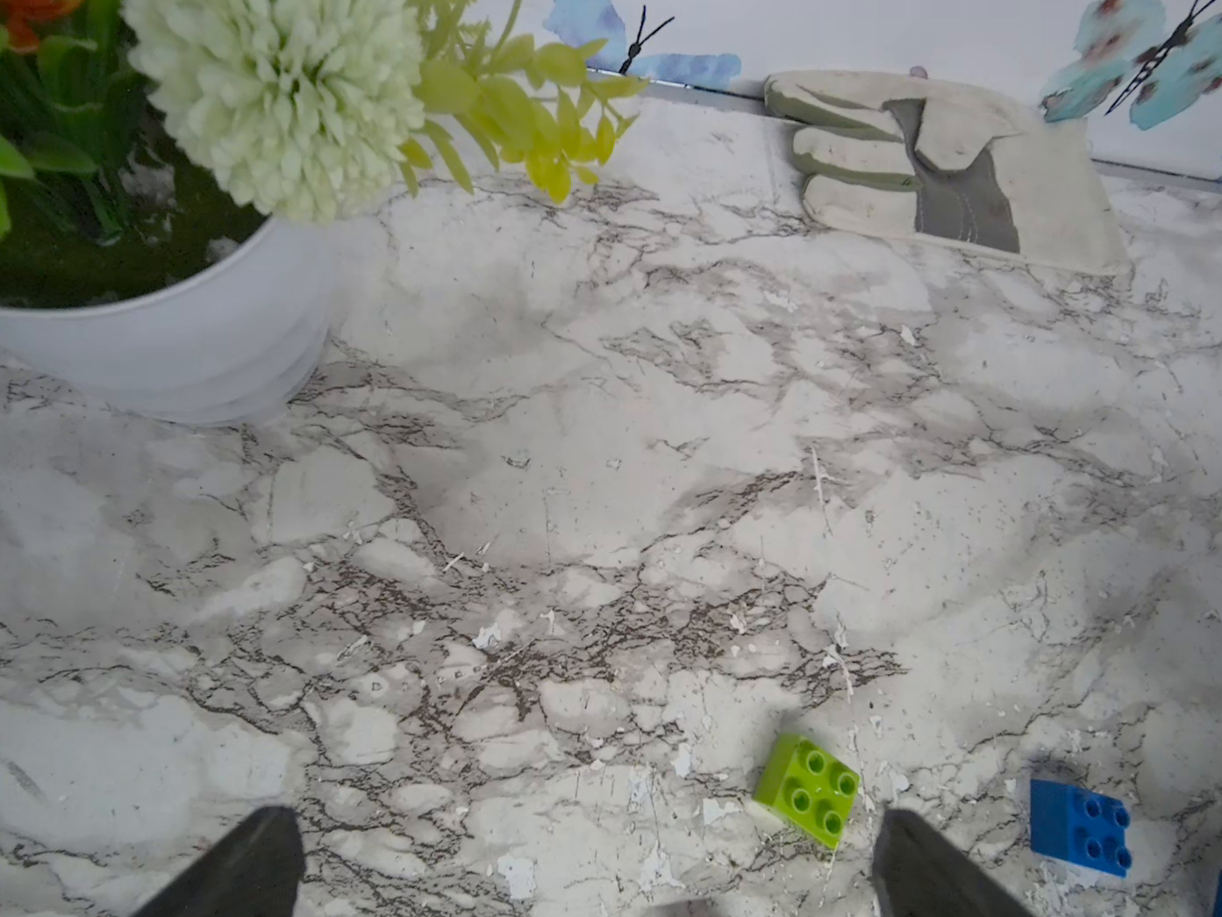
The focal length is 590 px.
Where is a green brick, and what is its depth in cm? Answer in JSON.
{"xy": [811, 785], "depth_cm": 24.9}
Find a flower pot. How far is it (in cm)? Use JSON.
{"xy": [197, 354], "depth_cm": 18.2}
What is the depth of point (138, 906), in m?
0.211
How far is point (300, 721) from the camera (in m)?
0.236
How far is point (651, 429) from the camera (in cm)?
30.1
